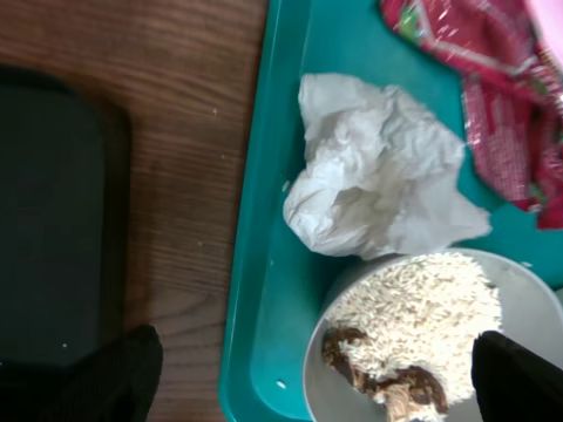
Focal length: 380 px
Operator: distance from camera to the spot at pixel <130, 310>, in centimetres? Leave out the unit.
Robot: 21.5
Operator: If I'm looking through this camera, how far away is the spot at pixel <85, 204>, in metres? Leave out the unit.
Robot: 0.197
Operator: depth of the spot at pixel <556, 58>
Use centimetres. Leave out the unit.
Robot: 14.3
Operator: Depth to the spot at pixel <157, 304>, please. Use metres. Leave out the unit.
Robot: 0.213
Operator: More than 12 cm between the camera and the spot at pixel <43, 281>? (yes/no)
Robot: Yes.
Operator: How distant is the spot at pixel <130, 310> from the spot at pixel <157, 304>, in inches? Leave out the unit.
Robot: 0.6
